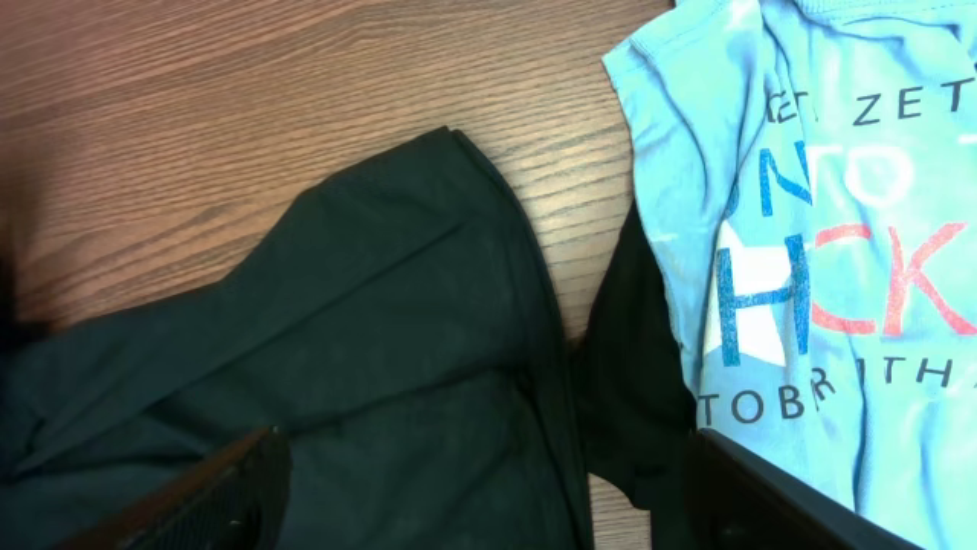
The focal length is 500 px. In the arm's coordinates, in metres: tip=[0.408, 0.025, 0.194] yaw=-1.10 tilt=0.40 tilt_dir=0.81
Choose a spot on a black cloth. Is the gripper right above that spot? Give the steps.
Black cloth: pixel (371, 341)
Spot straight below the gripper: (532, 317)
Offset right in the image ≈ -0.096 m
Offset up in the image ≈ -0.017 m
Image right, in the arm's axes = (cos(yaw), sin(yaw)) = (cos(-1.10), sin(-1.10)) = (0.454, -0.891)
Image up, in the arm's axes = (-sin(yaw), cos(yaw)) = (0.891, 0.454)
Move = offset right × image right + offset up × image up = -0.096 × (0.454, -0.891) + (-0.017) × (0.891, 0.454) = (-0.059, 0.078) m
New position = tip + move = (0.408, 0.025) + (-0.059, 0.078) = (0.349, 0.103) m
Length of the move = √((-0.059)² + 0.078²) = 0.098 m
Lined up (within 0.02 m)? 0.098 ≥ 0.02, so no
